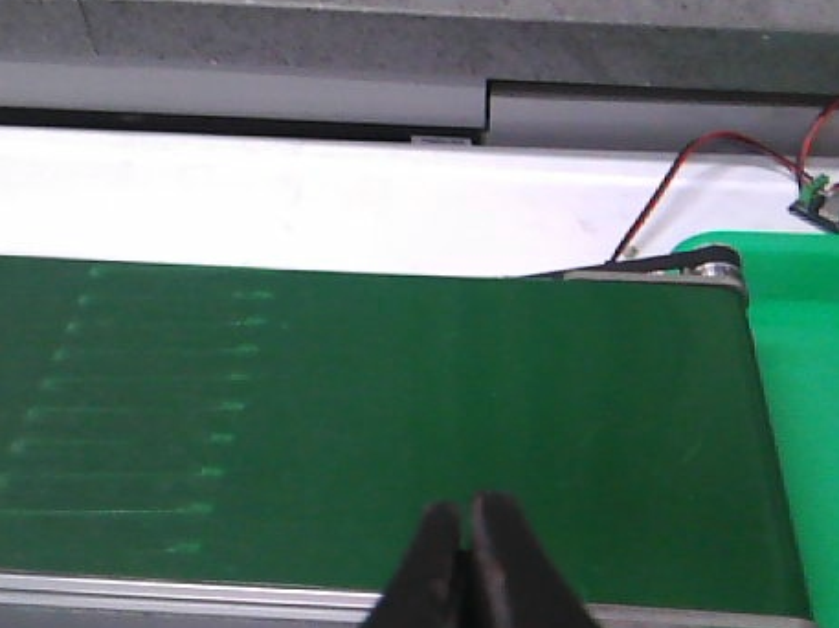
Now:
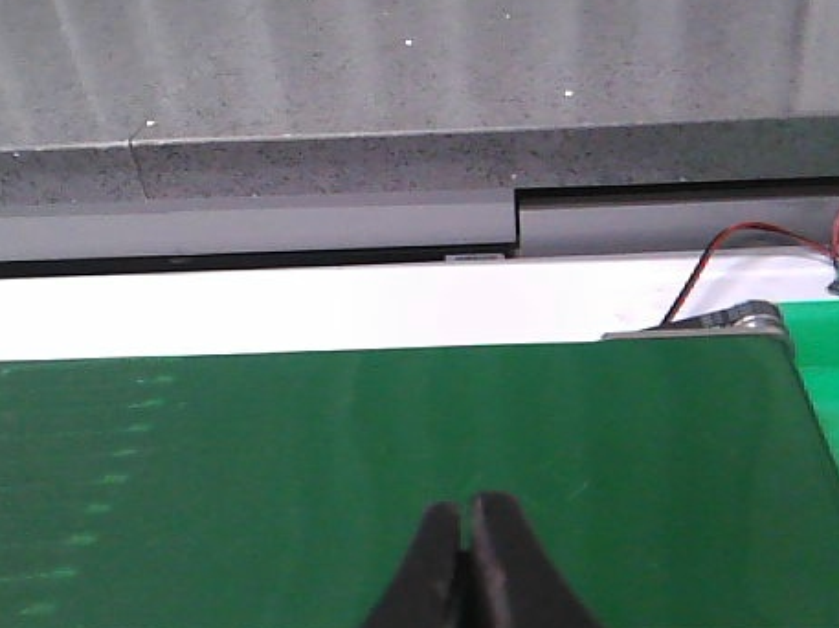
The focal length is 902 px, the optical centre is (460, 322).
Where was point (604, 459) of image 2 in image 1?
[558, 413]
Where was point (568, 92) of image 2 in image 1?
out of view
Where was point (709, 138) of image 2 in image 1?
[694, 45]
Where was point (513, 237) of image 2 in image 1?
[481, 123]
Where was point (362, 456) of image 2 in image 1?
[323, 392]
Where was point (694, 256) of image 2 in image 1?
[664, 160]
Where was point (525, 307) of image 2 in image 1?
[490, 205]
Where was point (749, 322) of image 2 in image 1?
[709, 269]
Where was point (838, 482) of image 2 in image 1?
[773, 451]
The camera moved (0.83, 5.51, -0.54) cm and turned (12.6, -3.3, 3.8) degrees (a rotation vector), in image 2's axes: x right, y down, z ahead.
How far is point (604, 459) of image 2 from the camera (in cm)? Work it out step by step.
In image 1: (558, 413)
Lens distortion: small
Without the rotation = (558, 413) rotated by (-12.6, 3.3, -3.8) degrees = (630, 614)
Disparity in y = 614 − 459 = 155 px
Pixels from centre = 614 − 322 = 292 px
Depth = (focal length × move down − pixels from centre × move ahead) / disparity = (902 × 5.51 − 292 × (-0.54)) / 155 = (4970.02 − (-157.68)) / 155 = 5127.7 / 155 = 33.1 cm
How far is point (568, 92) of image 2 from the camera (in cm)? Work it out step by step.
In image 1: out of view, so can't triangulate
Depth by eye ≈ 55.7 cm
